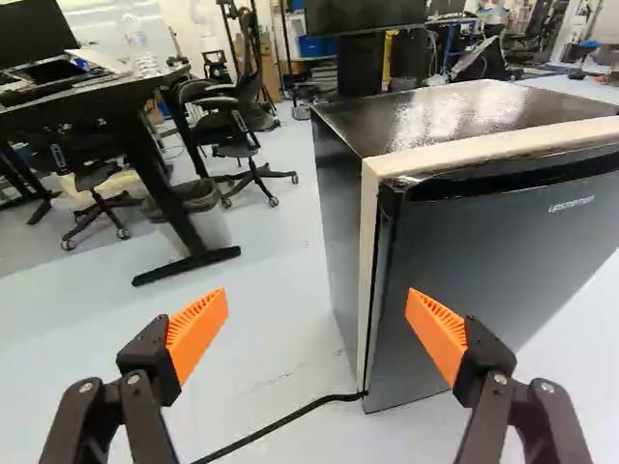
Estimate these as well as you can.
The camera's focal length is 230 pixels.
Prompt: Distance, the spot @ 368,242 to the bin @ 206,214?
Response: 100.5 cm

Prompt: Which one is farther, camera-wise: the wheeled chair @ 238,130 or the surface at 368,90?
Response: The surface at 368,90

Prompt: How much distance separates the camera from the surface at 454,26?
Response: 450.4 cm

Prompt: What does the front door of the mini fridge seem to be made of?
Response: metal

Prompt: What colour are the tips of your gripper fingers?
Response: orange

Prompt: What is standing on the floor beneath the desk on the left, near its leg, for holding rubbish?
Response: a waste bin

